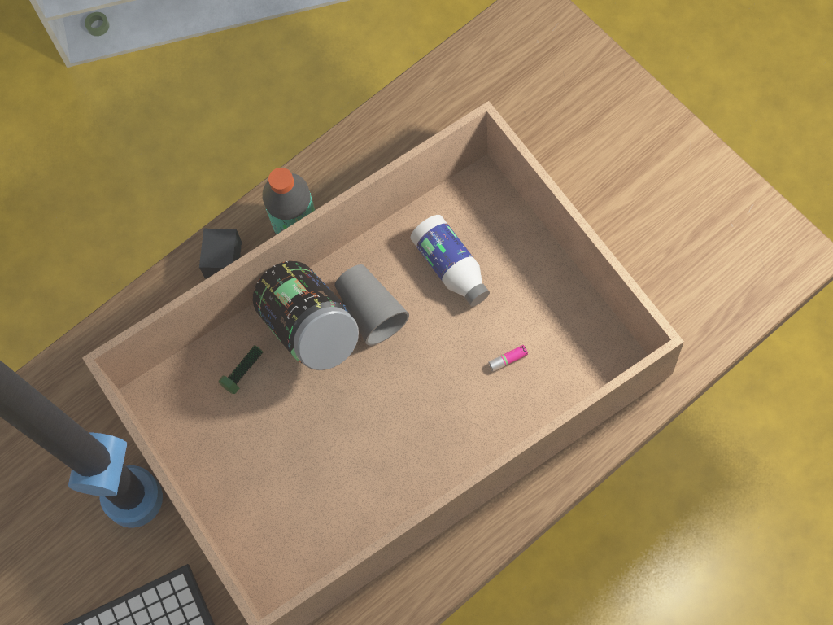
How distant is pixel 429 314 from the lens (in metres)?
1.807

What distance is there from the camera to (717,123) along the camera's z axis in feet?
9.520

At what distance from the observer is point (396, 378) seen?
5.833ft

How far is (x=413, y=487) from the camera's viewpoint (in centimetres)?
172.6

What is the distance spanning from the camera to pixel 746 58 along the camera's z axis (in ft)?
9.688

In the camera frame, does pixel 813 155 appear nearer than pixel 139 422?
No

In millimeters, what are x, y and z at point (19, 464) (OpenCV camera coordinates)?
(-502, 192, 1769)

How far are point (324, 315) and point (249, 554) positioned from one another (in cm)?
31.0

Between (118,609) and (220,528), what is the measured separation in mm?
153

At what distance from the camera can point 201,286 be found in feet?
5.617

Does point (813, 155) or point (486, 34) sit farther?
point (813, 155)

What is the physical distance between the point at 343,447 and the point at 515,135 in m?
0.447

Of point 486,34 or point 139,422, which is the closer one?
point 139,422

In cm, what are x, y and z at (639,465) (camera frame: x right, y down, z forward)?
(42.4, 28.9, 265.1)

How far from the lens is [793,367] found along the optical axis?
8.868ft

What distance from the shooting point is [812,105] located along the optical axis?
2.904 meters

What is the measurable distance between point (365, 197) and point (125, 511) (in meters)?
0.489
